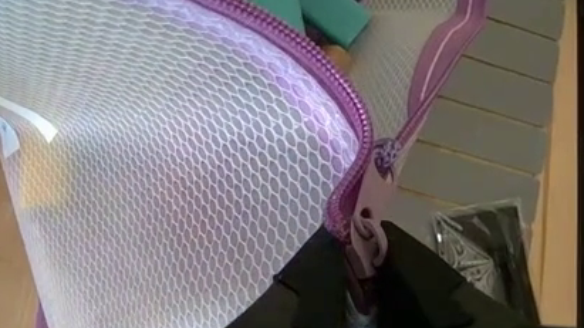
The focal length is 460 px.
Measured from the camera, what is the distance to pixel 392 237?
93 millimetres

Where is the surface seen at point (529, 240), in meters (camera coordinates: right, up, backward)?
(0.154, -0.050, -0.293)

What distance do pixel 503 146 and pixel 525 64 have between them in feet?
0.203

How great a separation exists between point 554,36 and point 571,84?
36mm

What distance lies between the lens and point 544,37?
318 mm

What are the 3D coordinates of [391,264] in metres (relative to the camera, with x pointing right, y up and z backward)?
(0.018, -0.018, -0.080)

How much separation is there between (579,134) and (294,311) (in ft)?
1.048

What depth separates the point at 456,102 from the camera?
0.300m

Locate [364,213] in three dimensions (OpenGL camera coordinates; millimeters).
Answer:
(16, -11, -104)

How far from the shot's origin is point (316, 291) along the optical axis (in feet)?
0.229

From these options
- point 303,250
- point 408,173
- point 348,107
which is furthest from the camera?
point 408,173

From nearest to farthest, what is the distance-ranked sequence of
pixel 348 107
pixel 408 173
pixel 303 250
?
pixel 303 250, pixel 348 107, pixel 408 173

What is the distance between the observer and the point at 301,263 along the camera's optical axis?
81 mm

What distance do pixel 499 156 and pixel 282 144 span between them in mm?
226

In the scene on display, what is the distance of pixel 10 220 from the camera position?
9.80 inches

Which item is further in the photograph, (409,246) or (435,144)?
(435,144)

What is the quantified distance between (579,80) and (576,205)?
89mm

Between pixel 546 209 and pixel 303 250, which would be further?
pixel 546 209

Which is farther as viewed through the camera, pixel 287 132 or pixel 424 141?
pixel 424 141

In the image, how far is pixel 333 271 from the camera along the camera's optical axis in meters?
0.077

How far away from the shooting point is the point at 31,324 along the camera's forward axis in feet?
0.795

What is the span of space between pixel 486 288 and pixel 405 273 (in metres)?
0.240

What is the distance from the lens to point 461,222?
288mm
